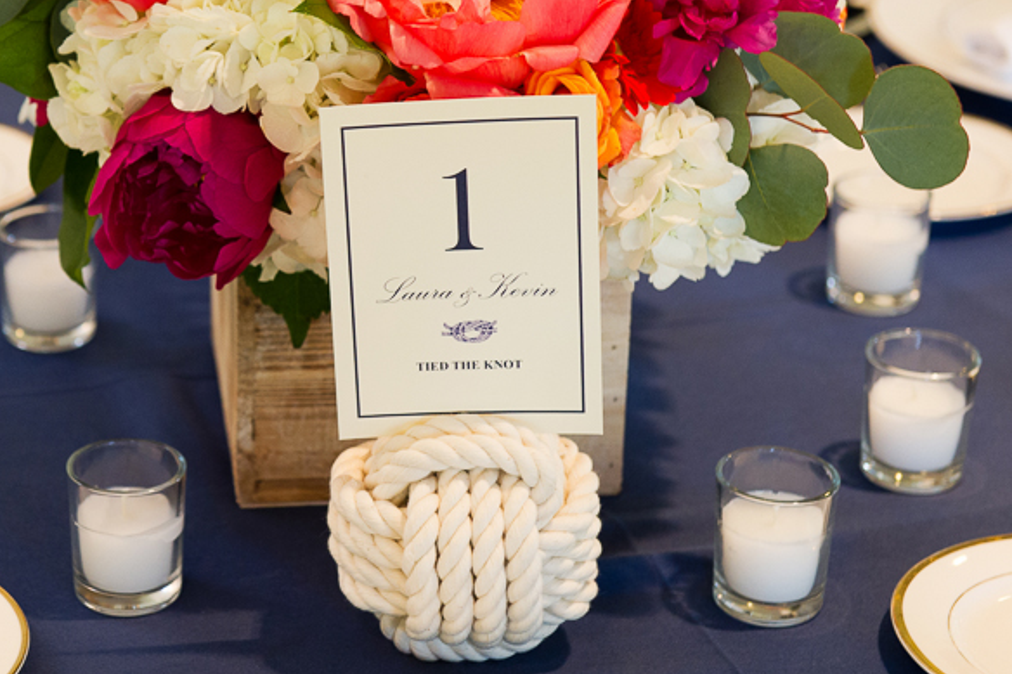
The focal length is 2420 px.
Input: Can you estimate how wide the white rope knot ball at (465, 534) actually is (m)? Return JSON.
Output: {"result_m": 0.097}
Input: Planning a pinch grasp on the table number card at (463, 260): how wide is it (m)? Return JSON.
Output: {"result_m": 0.099}
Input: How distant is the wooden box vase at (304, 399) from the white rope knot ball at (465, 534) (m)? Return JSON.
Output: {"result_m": 0.128}
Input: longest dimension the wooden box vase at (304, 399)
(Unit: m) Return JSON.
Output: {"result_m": 0.164}
